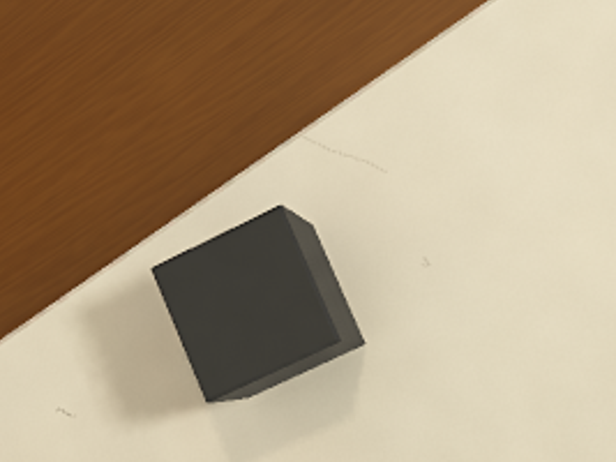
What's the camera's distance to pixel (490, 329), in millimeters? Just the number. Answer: 244
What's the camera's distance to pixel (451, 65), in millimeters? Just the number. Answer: 257
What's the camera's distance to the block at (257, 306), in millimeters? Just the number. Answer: 223
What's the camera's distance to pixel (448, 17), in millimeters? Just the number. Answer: 933
